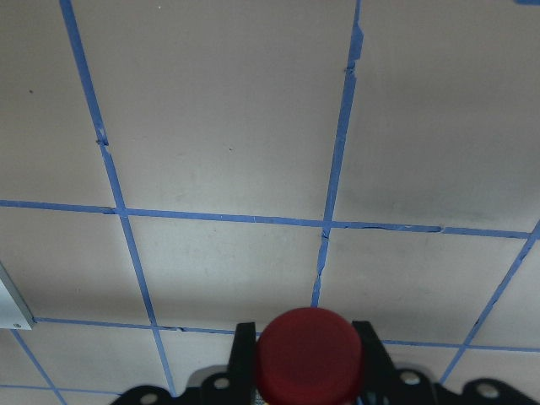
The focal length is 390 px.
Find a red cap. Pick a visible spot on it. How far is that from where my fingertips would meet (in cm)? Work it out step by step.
Where the fingertips would meet: at (302, 344), depth ≈ 16.0 cm
Red cap: at (308, 348), depth ≈ 12.9 cm
Forward = object depth − fingertip depth = 12.9 − 16.0 = -3.1 cm
Right of the fingertips ≈ -0.1 cm
Down from the fingertips ≈ -1.0 cm
Distance = √(forward² + right² + down²) = √((-3.1)² + (-0.1)² + (-1.0)²) = 3.3 cm
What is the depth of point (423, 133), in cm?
37.4
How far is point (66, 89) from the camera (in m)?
0.363
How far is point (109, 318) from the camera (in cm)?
59.7
